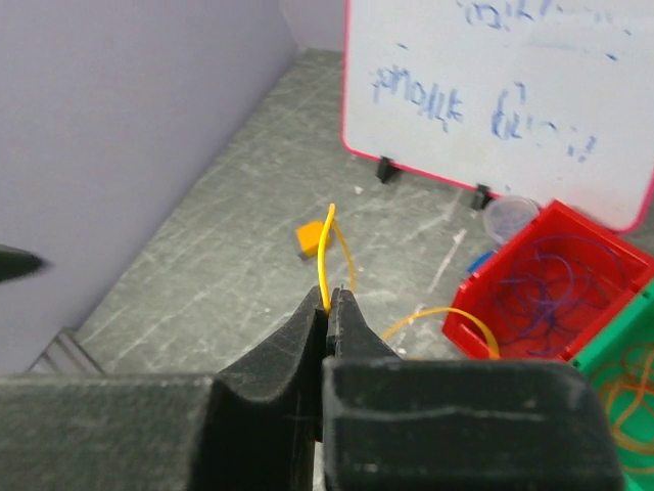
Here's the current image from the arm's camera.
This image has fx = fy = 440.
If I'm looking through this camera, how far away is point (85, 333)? around 29.7 inches
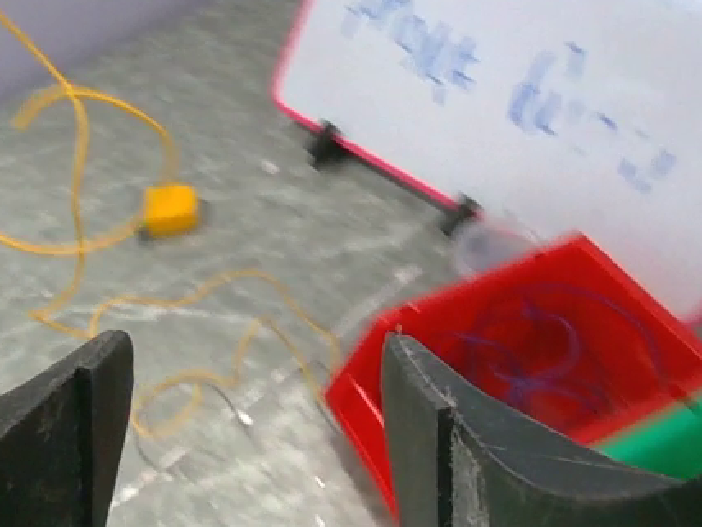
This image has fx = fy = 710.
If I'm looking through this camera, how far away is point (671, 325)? around 15.5 inches
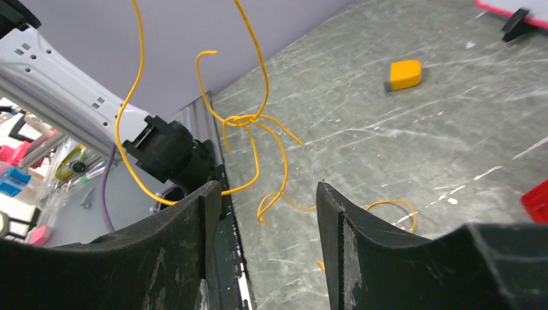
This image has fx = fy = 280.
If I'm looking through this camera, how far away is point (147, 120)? around 15.7 inches
